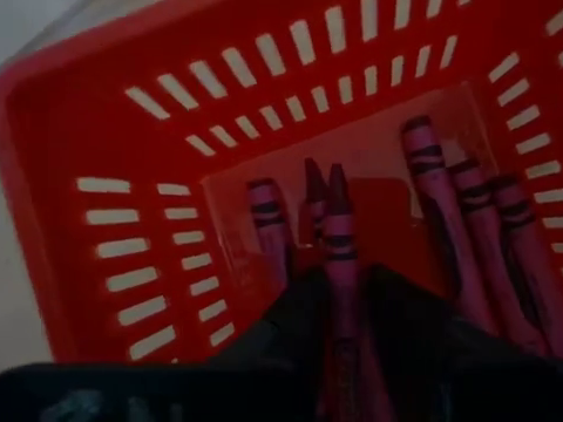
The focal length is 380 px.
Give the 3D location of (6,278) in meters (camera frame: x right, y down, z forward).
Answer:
(-0.113, 0.028, 0.167)

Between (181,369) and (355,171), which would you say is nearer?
(181,369)

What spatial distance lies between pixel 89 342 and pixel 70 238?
0.79 inches

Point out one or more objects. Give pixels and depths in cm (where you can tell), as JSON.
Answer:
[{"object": "maroon-purple wax crayon", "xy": [343, 239], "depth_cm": 9.4}, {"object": "red plastic mesh tray", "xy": [68, 130]}]

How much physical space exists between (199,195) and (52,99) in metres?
0.059

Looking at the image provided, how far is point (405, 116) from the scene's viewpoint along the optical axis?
0.121 metres

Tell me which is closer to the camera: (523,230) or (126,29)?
(126,29)

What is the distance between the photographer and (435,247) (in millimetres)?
117

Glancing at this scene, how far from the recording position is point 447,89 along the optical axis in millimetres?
119

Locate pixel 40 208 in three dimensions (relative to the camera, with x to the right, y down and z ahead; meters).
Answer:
(-0.042, 0.000, 0.071)

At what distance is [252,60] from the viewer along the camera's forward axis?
8.3 cm

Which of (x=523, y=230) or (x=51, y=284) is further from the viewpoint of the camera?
(x=523, y=230)

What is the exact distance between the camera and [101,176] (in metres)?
0.088

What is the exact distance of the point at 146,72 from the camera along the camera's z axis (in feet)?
0.250

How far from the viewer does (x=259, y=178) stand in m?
0.129

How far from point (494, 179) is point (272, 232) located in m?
0.073

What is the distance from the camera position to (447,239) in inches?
4.51

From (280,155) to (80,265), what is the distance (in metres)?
0.071
